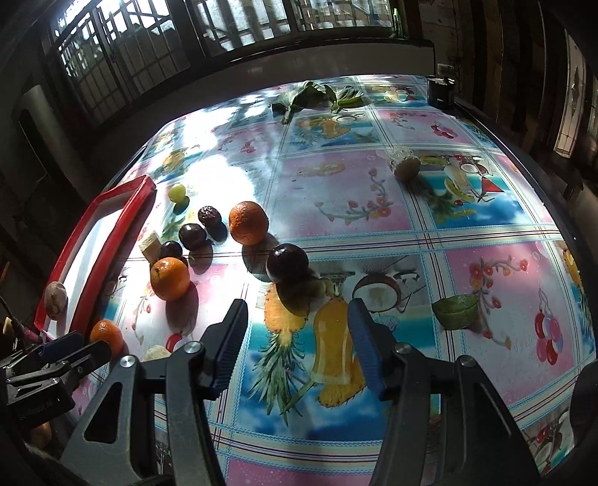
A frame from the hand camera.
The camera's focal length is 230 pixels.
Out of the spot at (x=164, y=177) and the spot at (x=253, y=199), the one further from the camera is the spot at (x=164, y=177).
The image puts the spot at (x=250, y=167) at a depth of 280 millimetres.
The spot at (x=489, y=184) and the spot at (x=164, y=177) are 474 millimetres apart.
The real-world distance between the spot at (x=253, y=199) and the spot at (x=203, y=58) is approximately 1416 millimetres.
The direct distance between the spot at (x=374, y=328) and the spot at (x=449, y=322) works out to 76 millimetres.
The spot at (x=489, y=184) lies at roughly 178 millimetres from the camera.
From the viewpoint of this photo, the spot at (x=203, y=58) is 968 millimetres away.
